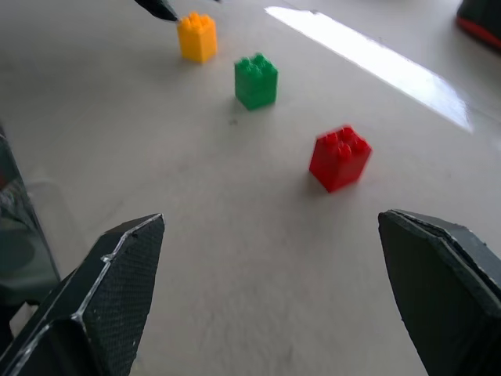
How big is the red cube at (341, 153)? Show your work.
Actual size ~ 4.4 cm
Opposite edges: (316, 177), (360, 137)
Apparent size = sqrt((360 - 316)**2 + (177 - 137)**2) = 59 px
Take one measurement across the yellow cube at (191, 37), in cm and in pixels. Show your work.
Actual size ~ 4.1 cm
Opposite edges: (178, 37), (216, 37)
Apparent size = 216 - 178 = 38 px
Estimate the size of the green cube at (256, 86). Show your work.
Actual size ~ 4.7 cm
Opposite edges: (255, 55), (257, 107)
Apparent size = sqrt((257 - 255)**2 + (107 - 55)**2) = 52 px
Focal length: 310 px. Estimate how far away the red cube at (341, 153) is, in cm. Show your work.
Distance from the camera = focal length * actual size / apparent size = 310 * 4.4 / 59 = 23.1 cm
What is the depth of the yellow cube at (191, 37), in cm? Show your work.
Distance from the camera = focal length * actual size / apparent size = 310 * 4.1 / 38 = 33.4 cm
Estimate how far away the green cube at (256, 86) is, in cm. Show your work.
Distance from the camera = focal length * actual size / apparent size = 310 * 4.7 / 52 = 28.0 cm
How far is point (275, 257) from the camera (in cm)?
20.7
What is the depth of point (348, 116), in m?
0.292
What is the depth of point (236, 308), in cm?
18.8
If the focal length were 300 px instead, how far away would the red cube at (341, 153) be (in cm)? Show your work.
Distance from the camera = focal length * actual size / apparent size = 300 * 4.4 / 59 = 22.4 cm
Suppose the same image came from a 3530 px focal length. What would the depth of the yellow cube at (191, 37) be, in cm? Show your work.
Distance from the camera = focal length * actual size / apparent size = 3530 * 4.1 / 38 = 380.9 cm
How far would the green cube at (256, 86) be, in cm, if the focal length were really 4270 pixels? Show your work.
Distance from the camera = focal length * actual size / apparent size = 4270 * 4.7 / 52 = 385.9 cm
